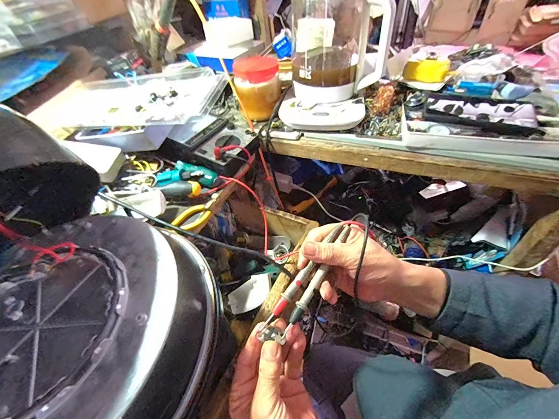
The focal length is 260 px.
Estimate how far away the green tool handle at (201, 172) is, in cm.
47.3
